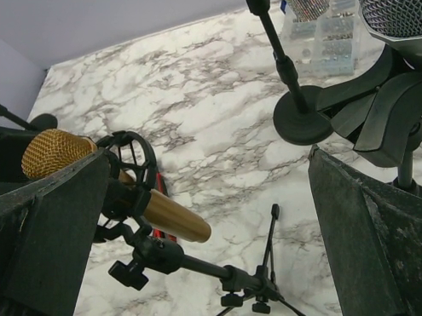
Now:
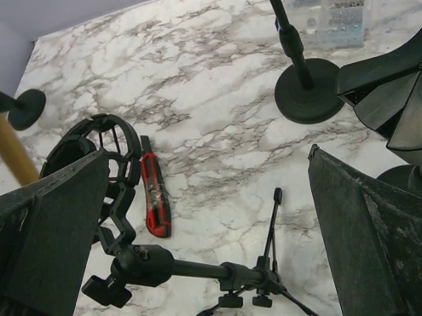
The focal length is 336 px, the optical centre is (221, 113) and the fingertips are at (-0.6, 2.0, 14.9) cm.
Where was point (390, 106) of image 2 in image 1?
[356, 118]
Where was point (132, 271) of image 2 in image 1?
[150, 256]
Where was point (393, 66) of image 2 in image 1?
[357, 89]
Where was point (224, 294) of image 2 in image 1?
[226, 294]
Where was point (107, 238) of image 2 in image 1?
[127, 232]
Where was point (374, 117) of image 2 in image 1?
[345, 127]
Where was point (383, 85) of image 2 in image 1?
[351, 103]
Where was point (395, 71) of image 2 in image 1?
[359, 93]
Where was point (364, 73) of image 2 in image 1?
[337, 94]
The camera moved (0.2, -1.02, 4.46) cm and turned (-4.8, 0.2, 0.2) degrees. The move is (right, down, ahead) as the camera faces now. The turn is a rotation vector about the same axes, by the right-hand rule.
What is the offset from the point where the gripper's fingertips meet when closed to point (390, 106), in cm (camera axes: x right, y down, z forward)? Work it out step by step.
Same point in image 1: (356, 118)
Lens distortion: small
Without the rotation = (356, 118) rotated by (4.8, -0.2, -0.2) degrees = (355, 89)
Shift in x = 355 − 390 = -35 px
Pixels from centre = 355 − 221 = 134 px
Depth = (focal length × move right − pixels from centre × move ahead) ÷ shift = (336 × 0.2 − 134 × 4.46) ÷ (-35) = (67.2 − 597.64) ÷ (-35) = -530.44 ÷ (-35) = 15.2 cm
Right of the camera = (x − centre x) × depth ÷ focal length = (390 − 221) × 15.2 ÷ 336 = 7.6 cm
Down from the camera = (y − centre y) × depth ÷ focal length = (106 − 113) × 15.2 ÷ 336 = -0.3 cm
Offset = (right, down, depth) − fingertips = (7.6, -0.3, 15.2) − (-0.6, 2.0, 14.9) = (8.2, -2.3, 0.3) cm
Would closing now pinch that exact spot? no
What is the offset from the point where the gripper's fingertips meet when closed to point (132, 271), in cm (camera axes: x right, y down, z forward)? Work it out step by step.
Same point in image 1: (150, 256)
Lens distortion: small
Without the rotation = (150, 256) rotated by (4.8, -0.2, -0.2) degrees = (151, 224)
Shift in y = 224 − 271 = -47 px
Pixels from centre = 224 − 113 = 111 px
Depth = (focal length × move down − pixels from centre × move ahead) ÷ shift = (336 × (-1.02) − 111 × 4.46) ÷ (-47) = (-342.72 − 495.06) ÷ (-47) = -837.78 ÷ (-47) = 17.8 cm
Right of the camera ≈ -4.8 cm
Down from the camera ≈ 8.5 cm
Offset = (right, down, depth) − fingertips = (-4.8, 8.5, 17.8) − (-0.6, 2.0, 14.9) = (-4.2, 6.5, 2.9) cm
Would closing now pinch that exact spot? no
